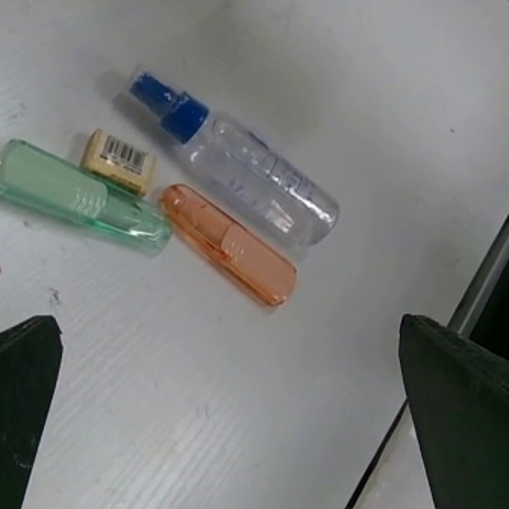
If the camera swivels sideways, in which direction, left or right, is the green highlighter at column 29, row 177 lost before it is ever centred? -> right
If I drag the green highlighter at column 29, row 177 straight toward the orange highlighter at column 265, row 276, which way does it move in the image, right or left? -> right
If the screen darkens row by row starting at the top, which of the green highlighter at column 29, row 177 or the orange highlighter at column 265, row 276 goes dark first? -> the green highlighter
